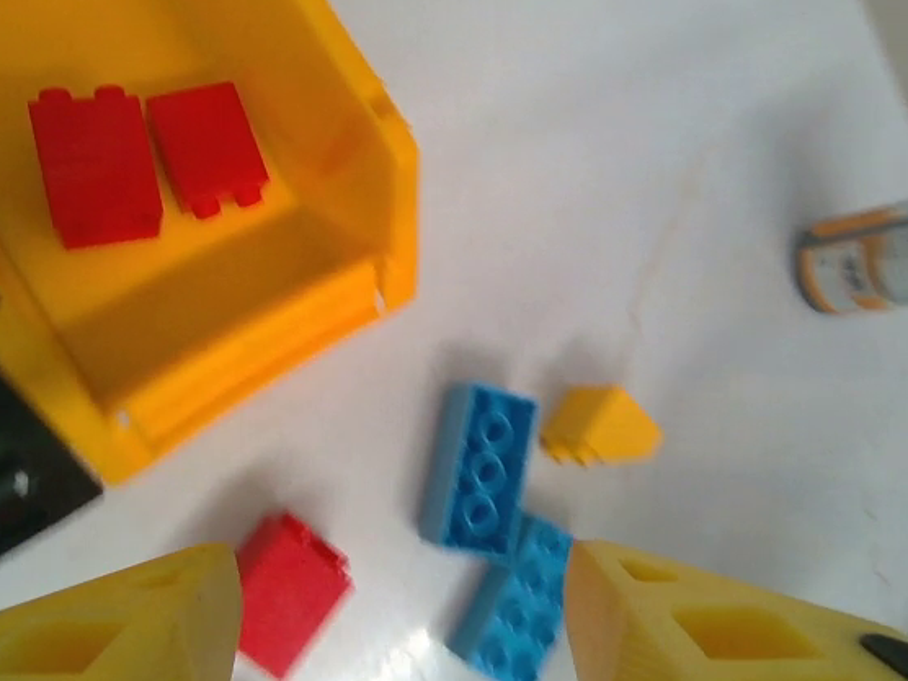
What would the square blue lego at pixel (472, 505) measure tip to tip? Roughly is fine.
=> 6 cm
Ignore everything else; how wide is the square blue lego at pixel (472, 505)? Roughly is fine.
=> 4 cm
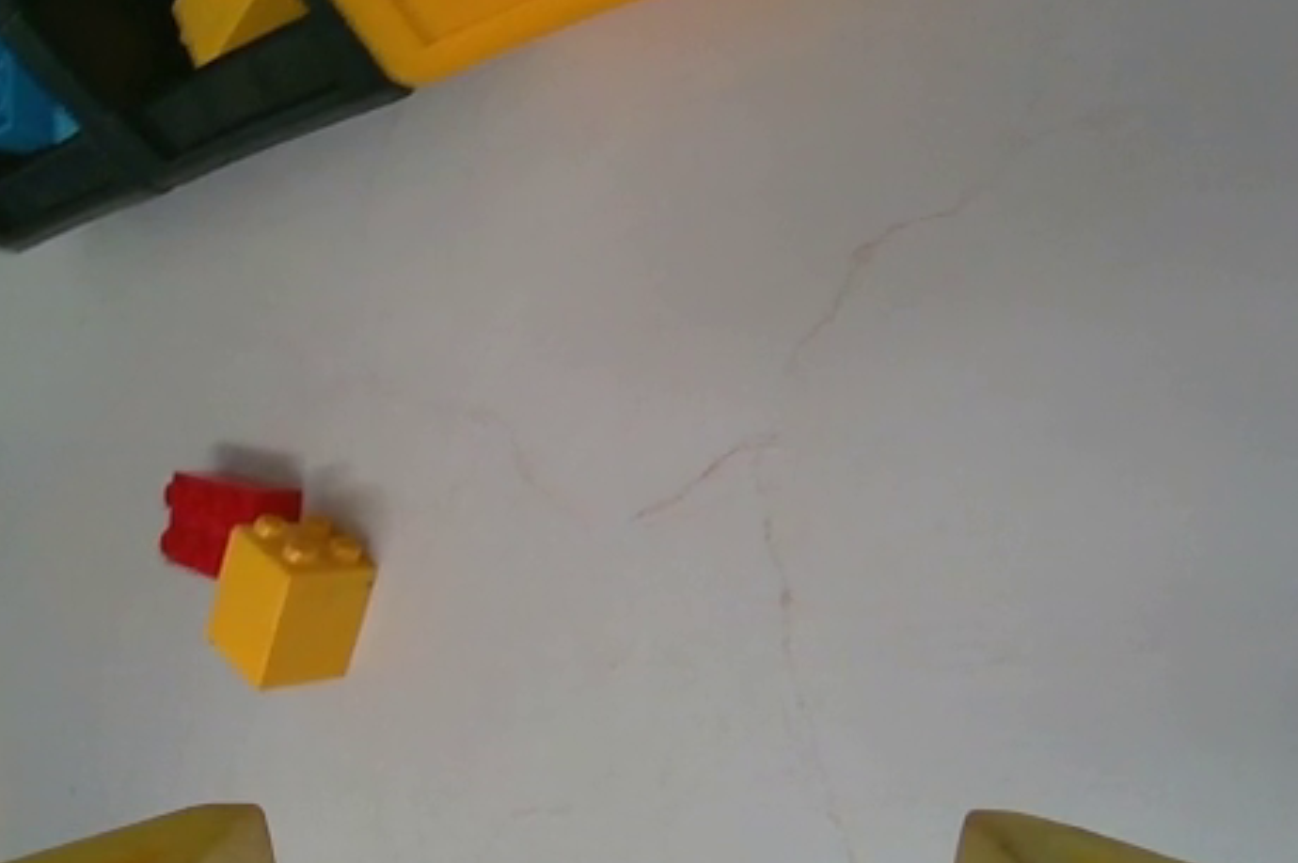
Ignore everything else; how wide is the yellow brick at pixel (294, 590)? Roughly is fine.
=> 4 cm
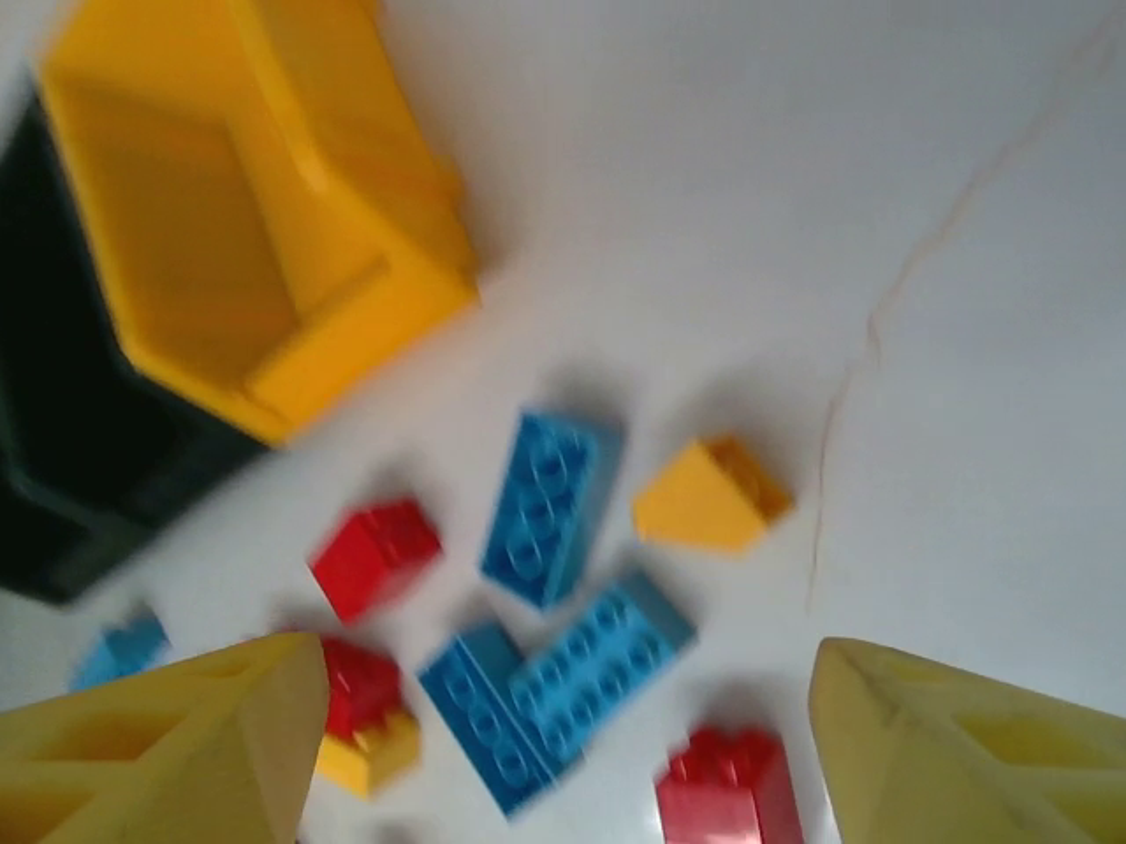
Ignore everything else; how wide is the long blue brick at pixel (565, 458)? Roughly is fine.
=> 4 cm
